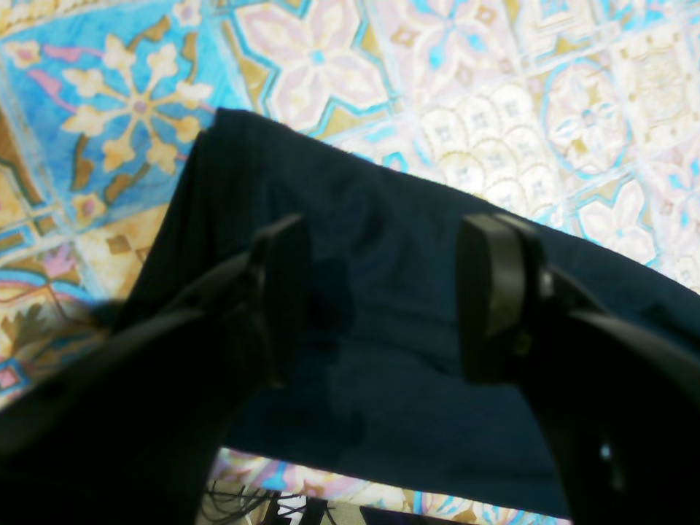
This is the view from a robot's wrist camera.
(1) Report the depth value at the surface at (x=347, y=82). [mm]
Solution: 223 mm
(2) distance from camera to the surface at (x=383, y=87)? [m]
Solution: 0.229 m
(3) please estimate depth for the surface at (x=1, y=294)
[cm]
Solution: 18.2 cm
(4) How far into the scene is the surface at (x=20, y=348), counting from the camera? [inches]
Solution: 7.2 in
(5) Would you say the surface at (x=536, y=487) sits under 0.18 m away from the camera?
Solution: No
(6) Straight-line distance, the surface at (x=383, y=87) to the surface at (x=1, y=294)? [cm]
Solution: 20.7 cm
